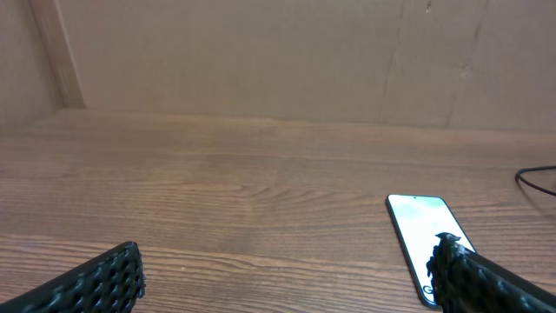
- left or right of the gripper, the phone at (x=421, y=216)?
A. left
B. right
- B
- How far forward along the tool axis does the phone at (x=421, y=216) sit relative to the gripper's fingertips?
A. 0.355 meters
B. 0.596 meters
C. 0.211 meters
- C
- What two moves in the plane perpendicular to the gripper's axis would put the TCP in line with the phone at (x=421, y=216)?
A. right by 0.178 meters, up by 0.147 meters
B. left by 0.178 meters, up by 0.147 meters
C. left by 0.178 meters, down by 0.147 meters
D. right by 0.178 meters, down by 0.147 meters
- D
